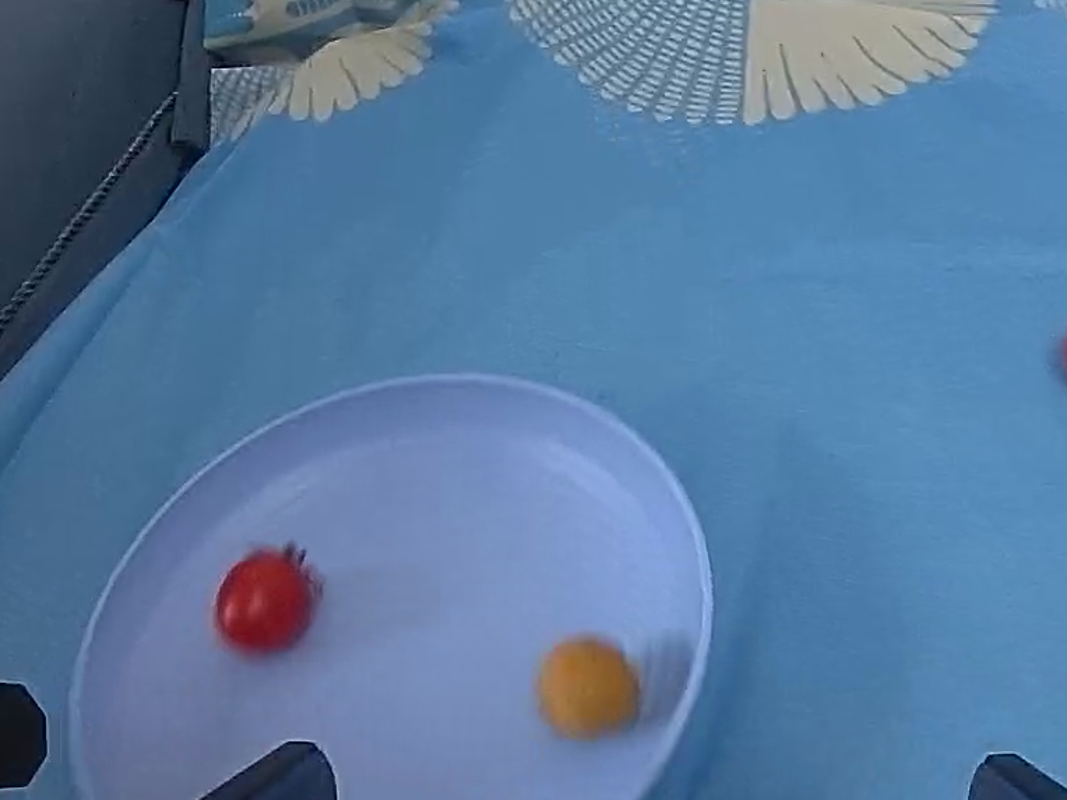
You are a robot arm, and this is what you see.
Question: How broad is the yellowish fruit at x=591, y=690? Answer in cm. A rough figure will do.
Answer: 3 centimeters or so.

Question: Need depth of the yellowish fruit at x=591, y=690 from the camera. Answer in cm. A rough figure will do.
Answer: The camera is 27 centimeters from the yellowish fruit at x=591, y=690.

Question: Give me the depth of the blue cloth at x=962, y=557. Answer in cm. A rough figure will do.
Answer: The blue cloth at x=962, y=557 sits about 30 centimeters away.

